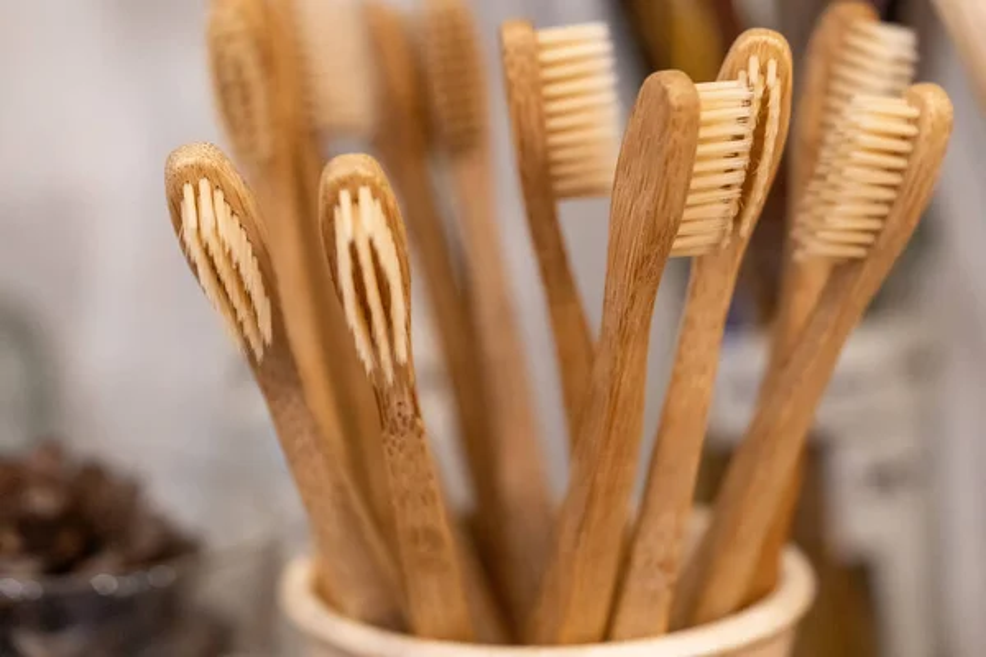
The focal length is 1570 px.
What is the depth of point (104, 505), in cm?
30.0
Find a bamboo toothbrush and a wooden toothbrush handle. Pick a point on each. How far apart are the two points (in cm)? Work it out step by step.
Bamboo toothbrush: pixel (709, 306), depth ≈ 22.5 cm
Wooden toothbrush handle: pixel (505, 398), depth ≈ 28.2 cm
Gap across the image ≈ 3.3 cm
Depth gap = 28.2 - 22.5 = 5.7 cm
Total distance = √(gap across the image² + depth gap²) = √(3.3² + 5.7²) = 6.6 cm
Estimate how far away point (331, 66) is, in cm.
29.3
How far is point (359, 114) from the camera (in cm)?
29.4
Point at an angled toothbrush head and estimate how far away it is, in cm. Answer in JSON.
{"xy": [368, 261], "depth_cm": 20.2}
